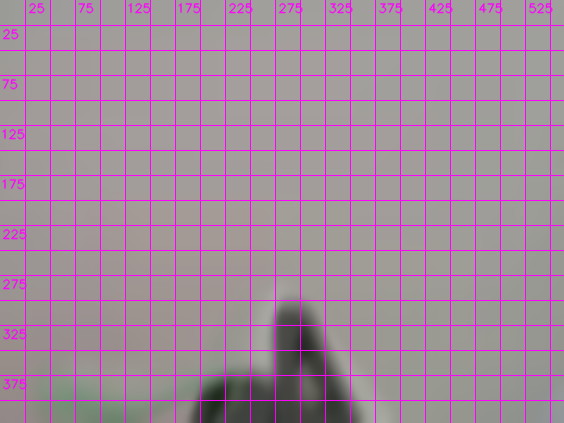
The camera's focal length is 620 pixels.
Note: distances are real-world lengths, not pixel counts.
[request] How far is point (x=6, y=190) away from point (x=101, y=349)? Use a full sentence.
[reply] The segment joining point (x=6, y=190) and point (x=101, y=349) has a length of 9.3 cm.
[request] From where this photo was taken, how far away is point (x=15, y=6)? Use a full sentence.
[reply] The distance between the lens and point (x=15, y=6) is 23.1 cm.
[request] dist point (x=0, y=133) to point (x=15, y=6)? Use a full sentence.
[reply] The real-world distance between point (x=0, y=133) and point (x=15, y=6) is approximately 4.8 cm.
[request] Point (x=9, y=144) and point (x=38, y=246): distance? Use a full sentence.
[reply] A straight line from point (x=9, y=144) to point (x=38, y=246) would be 4.7 cm long.
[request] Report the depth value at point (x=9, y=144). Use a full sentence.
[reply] Point (x=9, y=144) sits 24.7 cm from the camera.
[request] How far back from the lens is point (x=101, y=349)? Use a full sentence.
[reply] The z-distance from the camera to point (x=101, y=349) is 30.1 cm.
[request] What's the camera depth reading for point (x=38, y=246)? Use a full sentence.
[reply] In this image, the depth of point (x=38, y=246) is roughly 26.8 cm.
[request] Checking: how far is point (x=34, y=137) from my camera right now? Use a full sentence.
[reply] From the lens, point (x=34, y=137) is about 25.1 cm away.
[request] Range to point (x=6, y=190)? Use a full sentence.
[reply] The distance from the camera to point (x=6, y=190) is 25.3 cm.
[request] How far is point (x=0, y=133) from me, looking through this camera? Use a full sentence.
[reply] Looking through the camera, point (x=0, y=133) is about 24.4 cm away.
